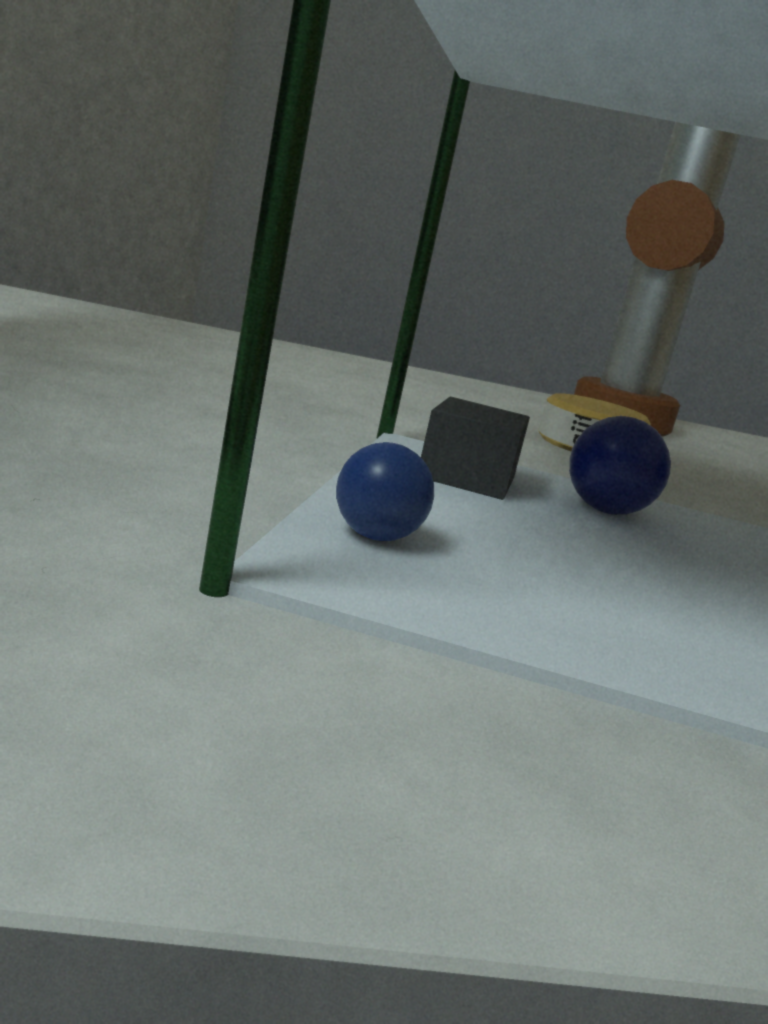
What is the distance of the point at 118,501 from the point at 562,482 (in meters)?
0.30

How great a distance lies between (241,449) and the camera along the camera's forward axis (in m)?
0.30

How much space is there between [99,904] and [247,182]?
470.2cm

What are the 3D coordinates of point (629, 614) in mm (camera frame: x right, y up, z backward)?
(101, -42, -373)

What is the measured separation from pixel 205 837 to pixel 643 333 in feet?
2.47

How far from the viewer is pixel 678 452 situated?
81.1 cm

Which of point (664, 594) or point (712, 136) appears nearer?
point (664, 594)

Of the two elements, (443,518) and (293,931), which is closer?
(293,931)

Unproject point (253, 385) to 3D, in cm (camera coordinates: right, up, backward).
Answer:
(-4.3, 4.1, -29.6)

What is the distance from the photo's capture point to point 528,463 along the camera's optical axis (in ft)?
2.08

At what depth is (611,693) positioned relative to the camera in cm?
30.3

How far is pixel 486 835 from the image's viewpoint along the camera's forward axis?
0.725 feet

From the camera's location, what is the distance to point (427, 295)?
4120mm

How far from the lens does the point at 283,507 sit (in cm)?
42.8

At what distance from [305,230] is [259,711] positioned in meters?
4.38

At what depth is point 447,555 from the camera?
39.6 centimetres

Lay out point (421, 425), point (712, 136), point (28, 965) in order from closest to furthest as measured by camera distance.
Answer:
point (28, 965) → point (421, 425) → point (712, 136)

